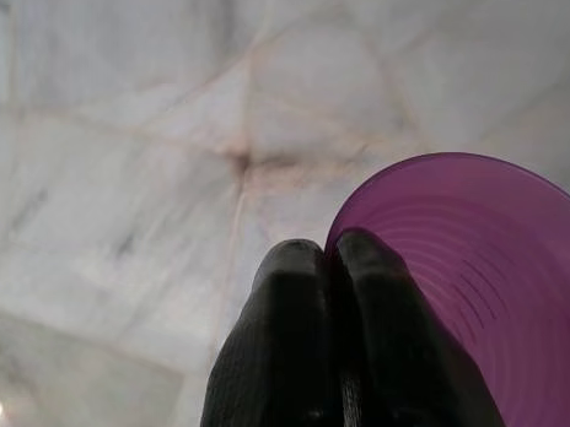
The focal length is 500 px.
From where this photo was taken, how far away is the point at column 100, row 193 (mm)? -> 799 millimetres.
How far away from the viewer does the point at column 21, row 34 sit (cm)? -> 83.5 centimetres.
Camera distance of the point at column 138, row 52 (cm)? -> 79.7 centimetres.
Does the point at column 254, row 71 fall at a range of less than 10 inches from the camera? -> No.
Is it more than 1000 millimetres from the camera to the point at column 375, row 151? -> No.
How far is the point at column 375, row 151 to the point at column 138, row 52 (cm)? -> 41.2 centimetres.
